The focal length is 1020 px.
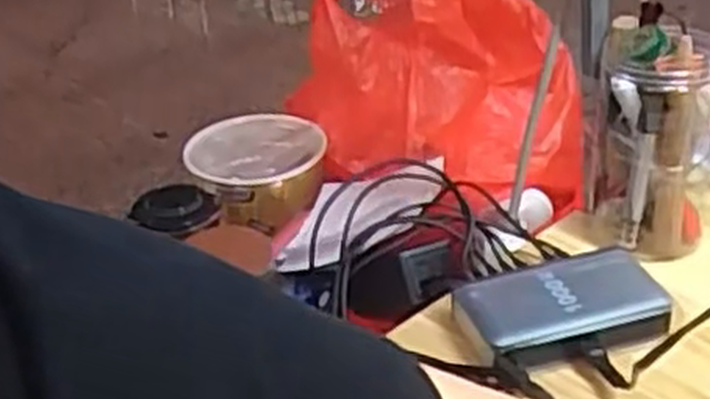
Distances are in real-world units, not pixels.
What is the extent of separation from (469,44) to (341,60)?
0.435 ft

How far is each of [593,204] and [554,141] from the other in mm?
166

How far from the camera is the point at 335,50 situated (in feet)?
3.497

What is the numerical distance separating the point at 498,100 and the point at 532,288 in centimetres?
35.9

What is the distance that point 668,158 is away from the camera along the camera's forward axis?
0.717 m

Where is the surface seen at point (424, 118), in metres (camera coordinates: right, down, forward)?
(0.070, -0.082, 1.036)

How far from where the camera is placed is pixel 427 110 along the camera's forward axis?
1.075m

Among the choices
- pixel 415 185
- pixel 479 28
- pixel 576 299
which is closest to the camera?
pixel 576 299

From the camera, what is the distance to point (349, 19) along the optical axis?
1.064 metres

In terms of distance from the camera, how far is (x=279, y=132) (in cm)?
110.8

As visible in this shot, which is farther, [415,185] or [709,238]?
[415,185]

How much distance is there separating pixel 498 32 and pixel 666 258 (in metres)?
0.378

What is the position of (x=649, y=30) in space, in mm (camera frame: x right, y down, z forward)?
(202, -116, 706)

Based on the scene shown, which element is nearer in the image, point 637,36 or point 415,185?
point 637,36

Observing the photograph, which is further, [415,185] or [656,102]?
[415,185]

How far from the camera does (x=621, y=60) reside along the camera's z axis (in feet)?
2.345

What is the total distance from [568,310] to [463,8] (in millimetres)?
469

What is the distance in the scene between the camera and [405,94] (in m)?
1.047

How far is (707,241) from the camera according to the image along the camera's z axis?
778 millimetres

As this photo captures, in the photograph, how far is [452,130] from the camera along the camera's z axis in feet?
3.352

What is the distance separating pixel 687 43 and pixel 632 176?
0.099m

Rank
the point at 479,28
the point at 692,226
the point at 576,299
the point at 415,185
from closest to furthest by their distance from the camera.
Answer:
the point at 576,299 < the point at 692,226 < the point at 415,185 < the point at 479,28

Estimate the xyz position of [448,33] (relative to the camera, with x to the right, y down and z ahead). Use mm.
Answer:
(94, -168, 1035)
